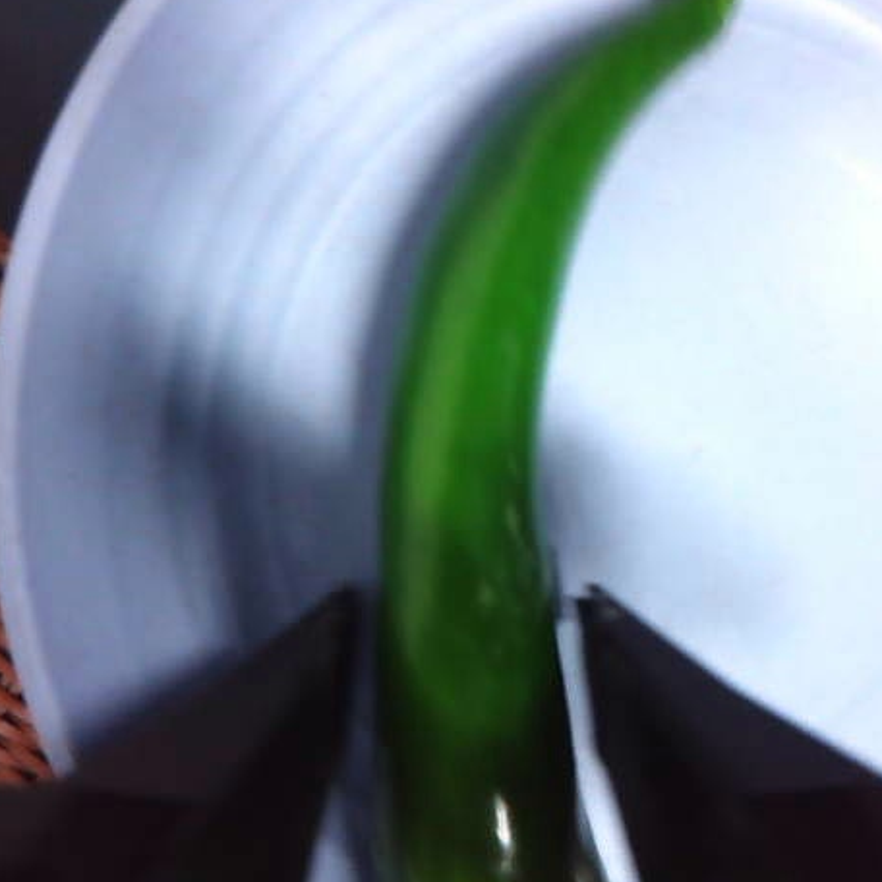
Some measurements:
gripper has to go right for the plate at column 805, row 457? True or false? true
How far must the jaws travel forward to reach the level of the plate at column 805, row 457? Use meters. roughly 0.063 m
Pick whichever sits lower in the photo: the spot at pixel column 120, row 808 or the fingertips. the spot at pixel column 120, row 808
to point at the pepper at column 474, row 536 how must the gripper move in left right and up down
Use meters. right by 0.001 m / up by 0.016 m
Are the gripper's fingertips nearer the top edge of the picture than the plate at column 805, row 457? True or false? false
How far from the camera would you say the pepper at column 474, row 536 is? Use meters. roughly 0.121 m
